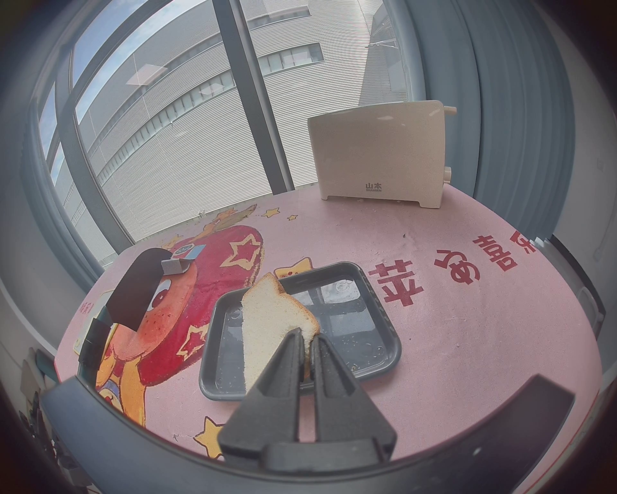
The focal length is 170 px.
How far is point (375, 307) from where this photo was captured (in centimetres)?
12.3

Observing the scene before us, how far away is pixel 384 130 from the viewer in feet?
0.653

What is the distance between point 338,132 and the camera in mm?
234

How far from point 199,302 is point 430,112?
0.391 meters

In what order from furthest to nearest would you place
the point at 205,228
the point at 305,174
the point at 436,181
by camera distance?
the point at 305,174 > the point at 205,228 > the point at 436,181

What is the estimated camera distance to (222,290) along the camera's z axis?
0.196 m

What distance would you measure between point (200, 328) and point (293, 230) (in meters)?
0.190

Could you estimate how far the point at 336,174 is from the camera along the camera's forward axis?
284mm

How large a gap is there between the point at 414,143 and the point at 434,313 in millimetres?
219

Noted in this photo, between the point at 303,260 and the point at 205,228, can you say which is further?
the point at 205,228

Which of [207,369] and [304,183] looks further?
[304,183]

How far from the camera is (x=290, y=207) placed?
34.9 centimetres

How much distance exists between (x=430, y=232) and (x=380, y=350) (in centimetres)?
16.9

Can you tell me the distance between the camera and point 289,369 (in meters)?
0.061

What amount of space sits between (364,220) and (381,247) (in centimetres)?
6.8

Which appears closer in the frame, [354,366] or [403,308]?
[354,366]

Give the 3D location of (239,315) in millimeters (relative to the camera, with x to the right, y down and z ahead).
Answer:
(-69, 68, 156)

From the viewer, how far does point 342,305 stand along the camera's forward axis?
0.464 ft

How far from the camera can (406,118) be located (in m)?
0.174

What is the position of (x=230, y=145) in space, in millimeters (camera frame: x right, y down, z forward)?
(-349, -458, 643)

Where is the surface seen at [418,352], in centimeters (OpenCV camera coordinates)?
(8.0, 7.6, 9.6)

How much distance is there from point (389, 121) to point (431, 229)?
0.528ft

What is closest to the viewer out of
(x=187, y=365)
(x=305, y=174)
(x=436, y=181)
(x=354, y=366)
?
(x=354, y=366)
